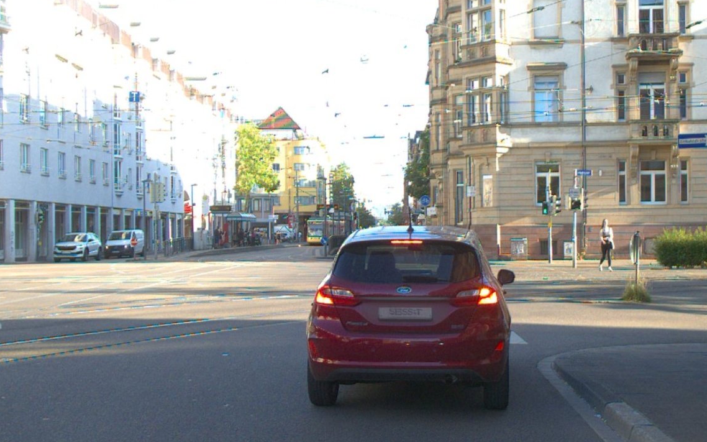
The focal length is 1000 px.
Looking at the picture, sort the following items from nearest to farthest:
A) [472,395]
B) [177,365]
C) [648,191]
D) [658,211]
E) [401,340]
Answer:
[401,340], [472,395], [177,365], [658,211], [648,191]

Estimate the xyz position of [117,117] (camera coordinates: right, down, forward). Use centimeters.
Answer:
(-1833, -770, 7927)

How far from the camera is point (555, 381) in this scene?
9.81m

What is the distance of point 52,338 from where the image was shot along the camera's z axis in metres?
14.1

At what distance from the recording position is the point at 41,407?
8.65 m

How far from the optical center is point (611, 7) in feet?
158

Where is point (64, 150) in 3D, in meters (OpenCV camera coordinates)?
(-18.81, -4.39, 66.79)

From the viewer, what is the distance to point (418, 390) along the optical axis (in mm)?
9167

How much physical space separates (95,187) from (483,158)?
34550 millimetres

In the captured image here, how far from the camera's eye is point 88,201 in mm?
71815

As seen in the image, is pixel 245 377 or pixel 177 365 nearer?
pixel 245 377

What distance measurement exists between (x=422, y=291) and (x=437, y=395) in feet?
5.19

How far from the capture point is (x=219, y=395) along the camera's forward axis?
9170 millimetres

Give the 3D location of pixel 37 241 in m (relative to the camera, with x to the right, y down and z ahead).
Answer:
(-18.89, 1.17, 61.47)

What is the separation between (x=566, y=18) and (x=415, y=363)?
43.6 metres

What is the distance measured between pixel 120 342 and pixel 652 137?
1495 inches

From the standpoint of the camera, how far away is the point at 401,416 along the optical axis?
7.96 m

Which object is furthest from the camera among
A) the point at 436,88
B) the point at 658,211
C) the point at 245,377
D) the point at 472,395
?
the point at 436,88

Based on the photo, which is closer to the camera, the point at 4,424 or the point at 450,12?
the point at 4,424

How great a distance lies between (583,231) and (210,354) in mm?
38506

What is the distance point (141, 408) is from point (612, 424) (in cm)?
390

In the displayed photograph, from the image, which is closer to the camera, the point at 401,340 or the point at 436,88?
the point at 401,340

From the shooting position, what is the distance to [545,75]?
161ft
